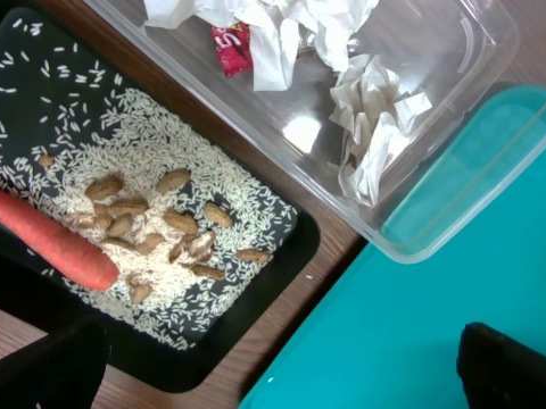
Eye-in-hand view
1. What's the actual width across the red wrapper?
roughly 0.8 in
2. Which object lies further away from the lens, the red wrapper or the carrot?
the carrot
